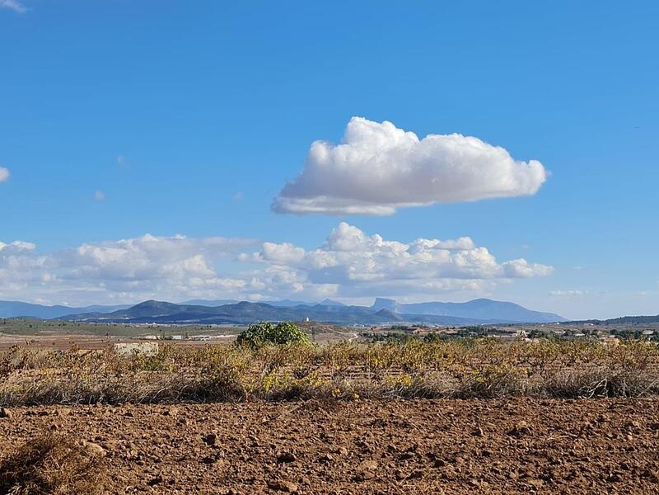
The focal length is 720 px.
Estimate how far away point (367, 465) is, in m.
8.53
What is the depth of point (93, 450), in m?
8.68
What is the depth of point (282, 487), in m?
7.68
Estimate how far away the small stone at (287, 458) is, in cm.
875.0
